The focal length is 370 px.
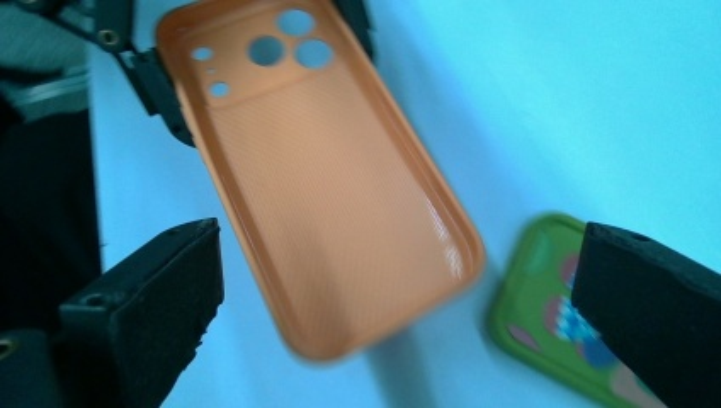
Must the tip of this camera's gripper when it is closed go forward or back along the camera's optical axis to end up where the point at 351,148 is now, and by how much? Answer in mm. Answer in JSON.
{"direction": "forward", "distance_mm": 50}

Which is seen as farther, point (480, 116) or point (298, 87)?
point (480, 116)

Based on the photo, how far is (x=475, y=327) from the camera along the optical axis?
0.178 m

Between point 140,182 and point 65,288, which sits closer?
point 140,182

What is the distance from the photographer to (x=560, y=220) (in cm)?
18.6

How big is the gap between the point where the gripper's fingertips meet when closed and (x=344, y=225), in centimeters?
4.3

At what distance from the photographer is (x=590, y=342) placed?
6.48 inches

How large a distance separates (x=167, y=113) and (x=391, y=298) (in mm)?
125

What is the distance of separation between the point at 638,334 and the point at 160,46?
19.4 cm

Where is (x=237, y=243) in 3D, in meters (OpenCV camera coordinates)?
(-0.066, 0.022, 0.198)

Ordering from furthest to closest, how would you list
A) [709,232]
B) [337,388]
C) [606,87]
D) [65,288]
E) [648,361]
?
1. [65,288]
2. [606,87]
3. [709,232]
4. [337,388]
5. [648,361]

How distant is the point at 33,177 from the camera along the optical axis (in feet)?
0.913

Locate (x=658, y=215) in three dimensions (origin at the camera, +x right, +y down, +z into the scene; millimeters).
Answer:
(161, 6, 198)

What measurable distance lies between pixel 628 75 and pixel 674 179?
0.075 m

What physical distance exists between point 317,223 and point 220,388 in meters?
0.093

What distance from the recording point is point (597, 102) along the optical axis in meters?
0.228

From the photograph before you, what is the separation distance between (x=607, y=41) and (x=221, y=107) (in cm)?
25.2

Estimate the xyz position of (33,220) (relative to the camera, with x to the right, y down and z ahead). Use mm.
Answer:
(-239, 12, 268)

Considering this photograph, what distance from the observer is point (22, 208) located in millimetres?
270

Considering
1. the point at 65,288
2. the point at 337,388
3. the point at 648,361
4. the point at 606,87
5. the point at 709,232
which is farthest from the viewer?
the point at 65,288

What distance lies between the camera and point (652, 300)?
0.229ft

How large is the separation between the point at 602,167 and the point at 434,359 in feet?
0.476

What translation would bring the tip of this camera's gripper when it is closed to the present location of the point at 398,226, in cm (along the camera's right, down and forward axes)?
(0.7, 0.3, 3.9)

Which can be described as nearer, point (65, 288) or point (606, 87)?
point (606, 87)

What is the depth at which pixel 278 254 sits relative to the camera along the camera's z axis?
148 mm

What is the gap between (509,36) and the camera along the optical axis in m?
0.251

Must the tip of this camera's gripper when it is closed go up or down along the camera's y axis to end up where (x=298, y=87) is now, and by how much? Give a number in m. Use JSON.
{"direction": "up", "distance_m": 0.061}
